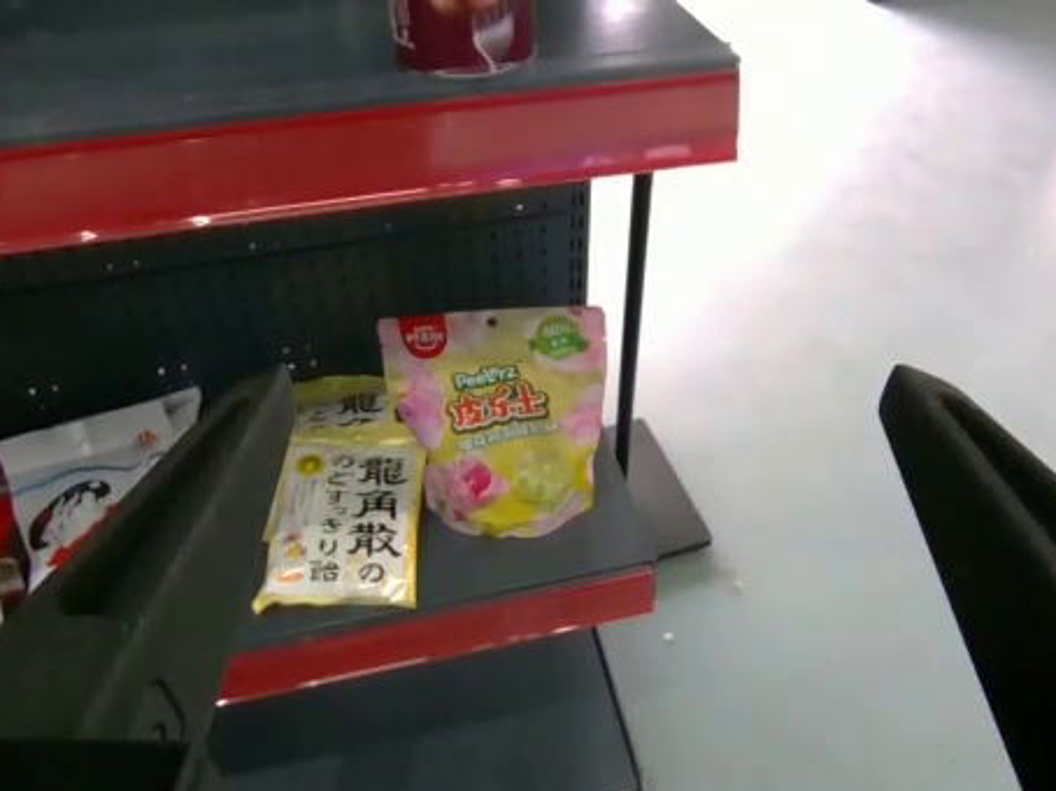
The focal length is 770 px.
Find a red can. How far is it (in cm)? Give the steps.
Pixel: (464, 45)
Opposite edges: (396, 38), (533, 38)
Apparent size = 533 - 396 = 137 px
True size ≈ 6.1 cm
Distance from the camera = focal length × true size / apparent size = 770 × 6.1 / 137 = 34.3 cm
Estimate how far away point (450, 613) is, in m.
0.646
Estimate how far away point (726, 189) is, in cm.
205.9
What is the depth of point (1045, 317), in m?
1.744
